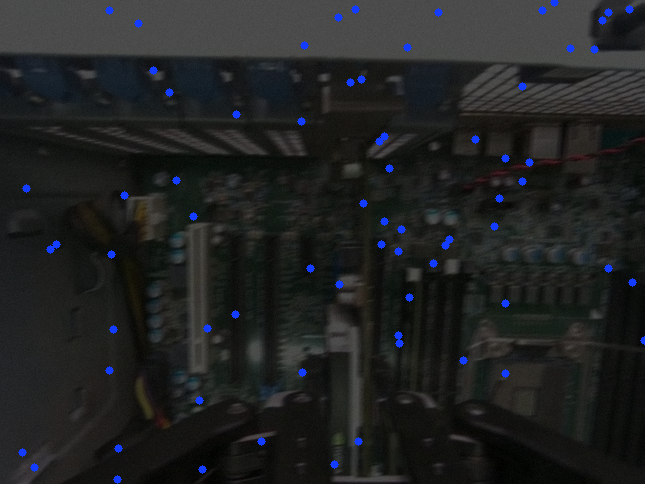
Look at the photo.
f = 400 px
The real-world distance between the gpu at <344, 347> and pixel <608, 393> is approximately 20.5 centimetres.
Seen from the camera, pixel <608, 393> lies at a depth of 24.0 centimetres.
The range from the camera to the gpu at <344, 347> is 13.6 centimetres.
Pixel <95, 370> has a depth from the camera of 19.8 centimetres.
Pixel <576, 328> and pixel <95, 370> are 27.3 centimetres apart.
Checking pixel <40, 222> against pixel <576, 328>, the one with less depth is pixel <40, 222>.
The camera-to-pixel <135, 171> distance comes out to 23.0 centimetres.
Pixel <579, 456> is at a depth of 8.0 centimetres.
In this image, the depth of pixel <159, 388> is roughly 22.6 centimetres.
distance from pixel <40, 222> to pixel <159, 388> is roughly 11.6 centimetres
